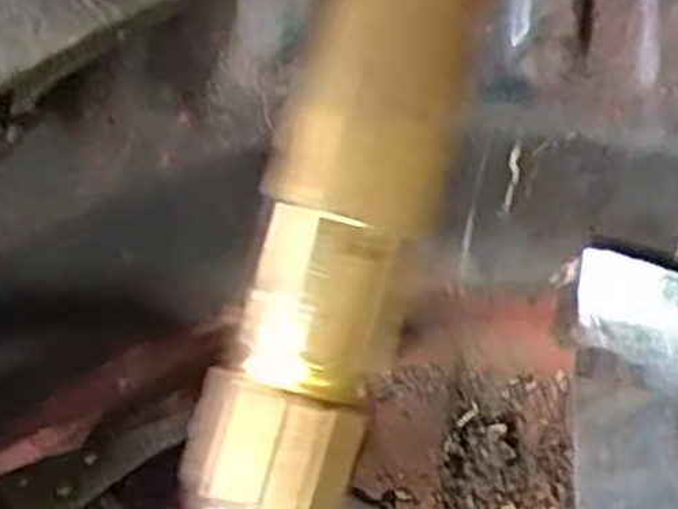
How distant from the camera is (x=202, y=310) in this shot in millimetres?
481

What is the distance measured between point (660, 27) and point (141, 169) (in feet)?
0.754

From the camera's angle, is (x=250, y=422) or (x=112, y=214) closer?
(x=250, y=422)

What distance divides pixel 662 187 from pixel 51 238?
0.861 ft

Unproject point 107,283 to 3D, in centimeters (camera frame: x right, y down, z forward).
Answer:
(-10.5, 1.3, 43.9)

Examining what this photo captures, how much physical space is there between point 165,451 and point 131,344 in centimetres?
6.4

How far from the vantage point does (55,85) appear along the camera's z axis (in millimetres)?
383

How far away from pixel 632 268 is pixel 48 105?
0.892 feet

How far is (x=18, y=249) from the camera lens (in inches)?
15.51

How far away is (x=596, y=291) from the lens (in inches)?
18.44

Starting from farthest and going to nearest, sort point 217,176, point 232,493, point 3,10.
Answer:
point 217,176, point 3,10, point 232,493

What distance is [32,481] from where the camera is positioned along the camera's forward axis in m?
0.422

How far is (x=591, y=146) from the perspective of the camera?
41.8 cm

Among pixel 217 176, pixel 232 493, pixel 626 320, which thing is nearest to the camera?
pixel 232 493

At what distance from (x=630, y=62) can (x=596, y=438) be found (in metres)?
0.169

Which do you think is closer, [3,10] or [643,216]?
[3,10]

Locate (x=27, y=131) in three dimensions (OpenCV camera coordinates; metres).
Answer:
(-0.123, -0.049, 0.384)

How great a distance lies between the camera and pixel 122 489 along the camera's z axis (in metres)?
0.423

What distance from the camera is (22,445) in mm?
456

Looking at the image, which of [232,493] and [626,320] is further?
[626,320]

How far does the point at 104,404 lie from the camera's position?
47.2 centimetres

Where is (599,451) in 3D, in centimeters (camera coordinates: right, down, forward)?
(11.8, 8.9, 44.8)

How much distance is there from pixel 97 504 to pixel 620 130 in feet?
0.897
